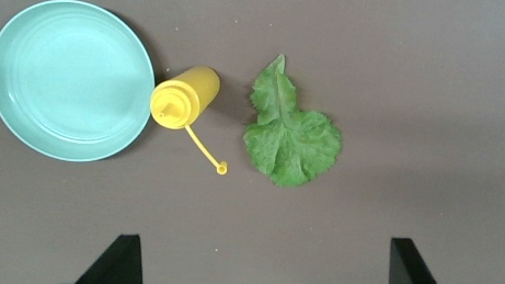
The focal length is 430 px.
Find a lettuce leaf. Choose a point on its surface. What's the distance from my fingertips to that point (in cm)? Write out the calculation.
Where the fingertips would meet: at (269, 247), depth ≈ 16.4 cm
Lettuce leaf: at (289, 136), depth ≈ 54.5 cm
Ahead = object depth - fingertip depth = 54.5 - 16.4 = 38.1 cm
Right of the fingertips ≈ 0.1 cm
Down from the fingertips ≈ -0.4 cm
Straight-line distance = √(ahead² + right² + down²) = √(38.1² + 0.1² + (-0.4)²) = 38.1 cm
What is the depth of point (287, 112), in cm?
53.6
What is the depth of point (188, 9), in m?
0.521
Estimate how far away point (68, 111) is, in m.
0.535
